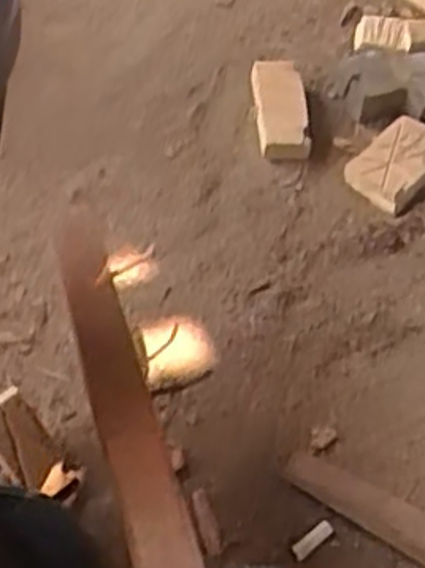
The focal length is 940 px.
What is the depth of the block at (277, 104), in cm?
86.3
